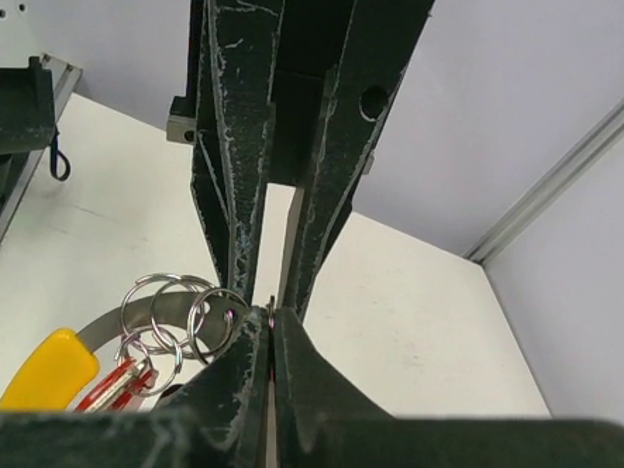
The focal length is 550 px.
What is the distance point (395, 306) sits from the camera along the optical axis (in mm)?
726

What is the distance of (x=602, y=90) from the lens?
0.82m

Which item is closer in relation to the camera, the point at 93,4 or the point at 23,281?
the point at 23,281

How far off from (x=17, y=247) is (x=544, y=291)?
2.417 feet

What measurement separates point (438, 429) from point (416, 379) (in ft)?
2.09

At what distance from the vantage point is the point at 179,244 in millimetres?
584

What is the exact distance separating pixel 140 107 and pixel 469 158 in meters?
0.51

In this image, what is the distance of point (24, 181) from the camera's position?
20.69 inches

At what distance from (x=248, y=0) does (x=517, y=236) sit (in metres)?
0.89

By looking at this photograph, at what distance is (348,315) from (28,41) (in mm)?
437

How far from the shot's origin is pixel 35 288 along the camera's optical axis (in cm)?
45.0

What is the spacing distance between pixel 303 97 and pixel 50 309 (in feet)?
1.18

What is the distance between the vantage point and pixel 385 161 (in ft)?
2.84

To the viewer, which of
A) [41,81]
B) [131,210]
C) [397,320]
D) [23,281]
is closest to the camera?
[41,81]

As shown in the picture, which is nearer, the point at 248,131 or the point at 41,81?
the point at 248,131

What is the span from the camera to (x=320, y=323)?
0.62 metres

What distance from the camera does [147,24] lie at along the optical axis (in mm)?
696

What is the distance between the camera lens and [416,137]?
0.84m

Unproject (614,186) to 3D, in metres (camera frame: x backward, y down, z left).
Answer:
(-0.823, -0.068, -0.440)

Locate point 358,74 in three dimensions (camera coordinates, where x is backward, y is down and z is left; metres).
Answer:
(-0.151, -0.043, -0.012)

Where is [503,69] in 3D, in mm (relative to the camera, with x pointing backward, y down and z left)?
(-789, -228, -266)

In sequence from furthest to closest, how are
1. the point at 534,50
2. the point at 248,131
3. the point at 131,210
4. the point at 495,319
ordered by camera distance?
the point at 495,319 > the point at 534,50 > the point at 131,210 > the point at 248,131

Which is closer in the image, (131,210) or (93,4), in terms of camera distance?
(131,210)
